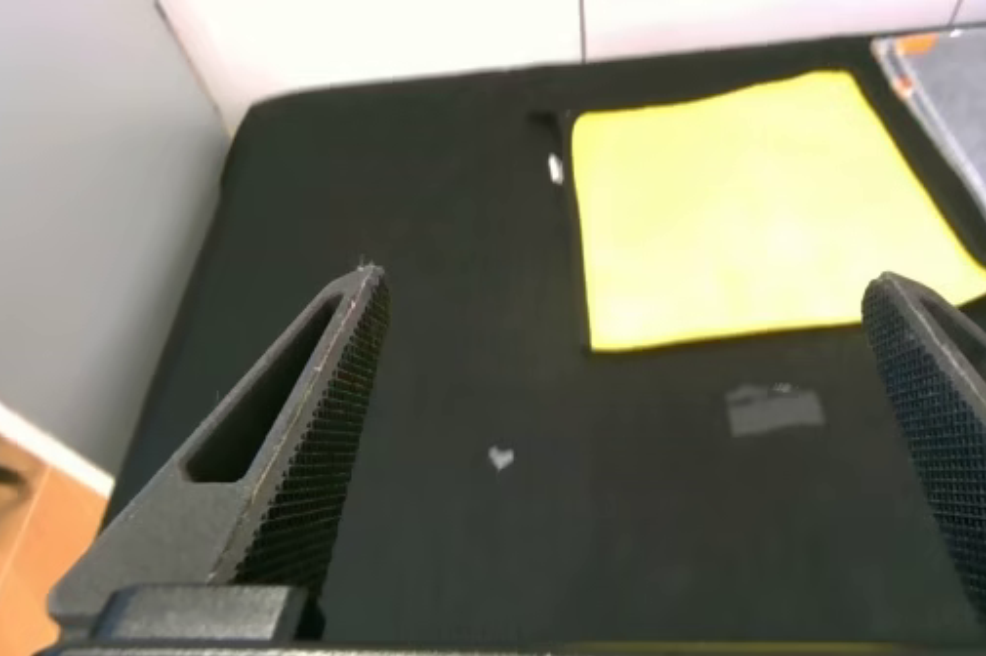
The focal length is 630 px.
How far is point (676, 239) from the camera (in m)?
0.50
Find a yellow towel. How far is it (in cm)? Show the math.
Position in the image: (750, 196)
Endpoints: (583, 241), (918, 182)
Apparent span = √((918 − 583)² + (241 − 182)²) = 340 px
Real span ≈ 28.1 cm
Distance = focal length × real span ÷ apparent span = 630 × 28.1 ÷ 340 = 52.1 cm
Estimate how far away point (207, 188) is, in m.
0.63
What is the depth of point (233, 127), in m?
0.69
